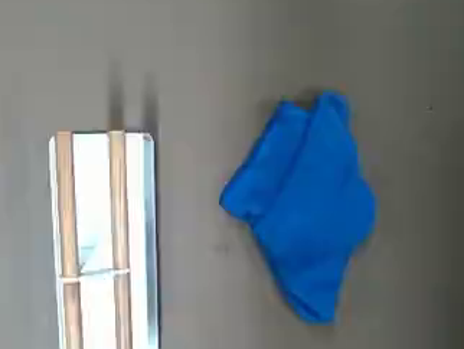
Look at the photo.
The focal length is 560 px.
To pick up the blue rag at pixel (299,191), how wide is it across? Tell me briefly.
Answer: Roughly 6.0 in.
